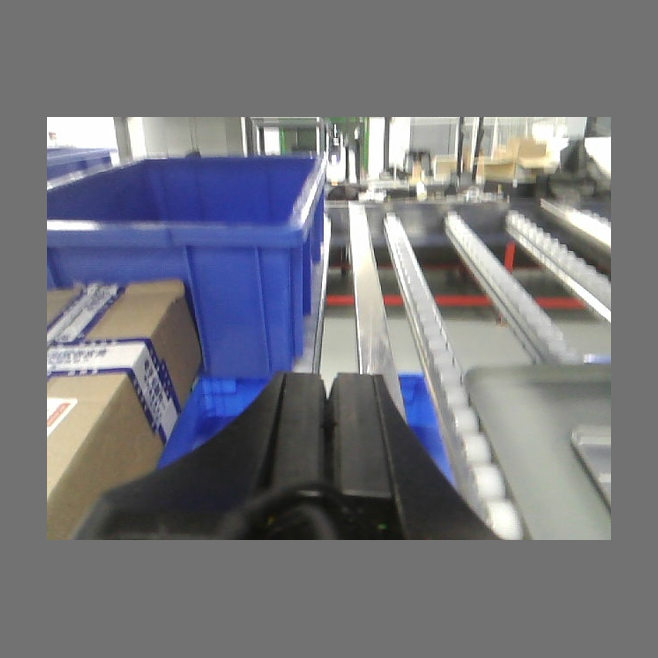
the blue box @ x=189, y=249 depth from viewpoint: 0.391 m
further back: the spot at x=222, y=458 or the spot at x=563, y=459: the spot at x=563, y=459
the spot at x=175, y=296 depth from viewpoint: 0.394 m
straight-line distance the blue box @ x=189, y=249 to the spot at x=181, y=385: 0.123 m
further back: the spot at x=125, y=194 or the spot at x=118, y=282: the spot at x=125, y=194
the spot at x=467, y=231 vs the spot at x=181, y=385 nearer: the spot at x=181, y=385
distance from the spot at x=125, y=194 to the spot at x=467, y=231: 0.666 m
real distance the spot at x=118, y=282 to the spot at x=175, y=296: 0.065 m
